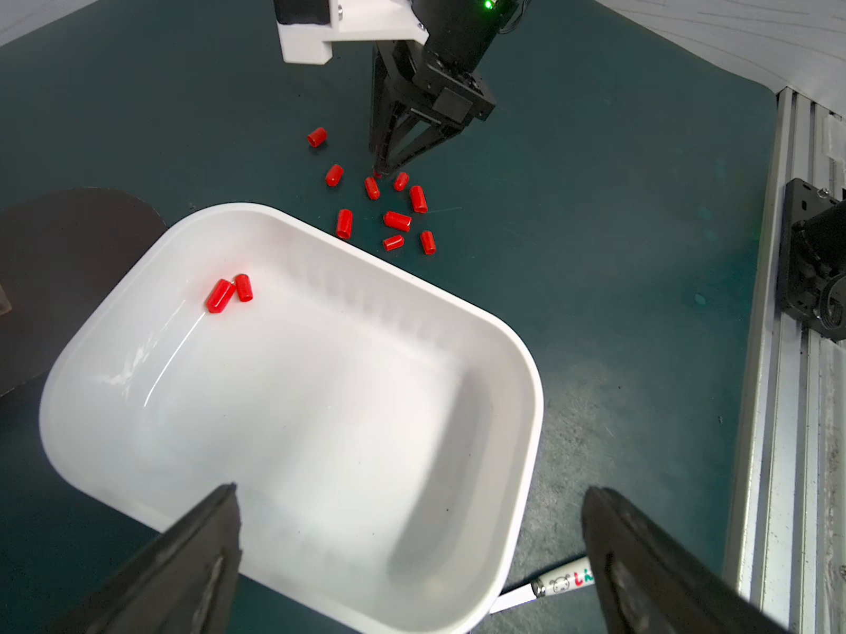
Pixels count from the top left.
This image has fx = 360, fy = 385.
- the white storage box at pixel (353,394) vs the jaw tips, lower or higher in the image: higher
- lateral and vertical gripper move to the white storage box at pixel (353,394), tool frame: left by 1.8in, down by 3.0in
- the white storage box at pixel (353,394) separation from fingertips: 6.4in
